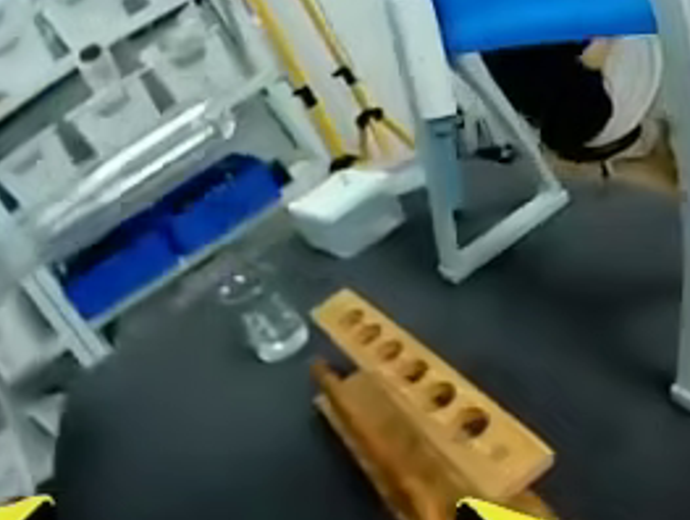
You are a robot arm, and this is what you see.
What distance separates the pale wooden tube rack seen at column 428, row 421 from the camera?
~26.5 cm
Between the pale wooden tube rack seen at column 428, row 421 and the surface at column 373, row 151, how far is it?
~209.9 cm
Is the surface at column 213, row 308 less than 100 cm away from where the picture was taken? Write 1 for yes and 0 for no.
1
